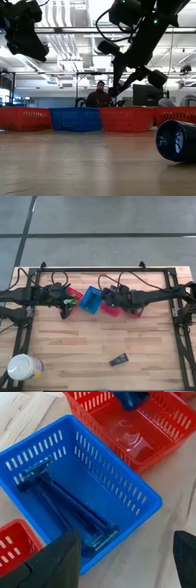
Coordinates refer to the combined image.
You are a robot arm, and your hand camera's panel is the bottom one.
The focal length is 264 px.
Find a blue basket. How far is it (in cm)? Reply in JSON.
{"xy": [131, 492], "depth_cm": 29.5}
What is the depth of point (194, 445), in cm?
38.3
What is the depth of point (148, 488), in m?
0.271
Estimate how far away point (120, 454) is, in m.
0.301
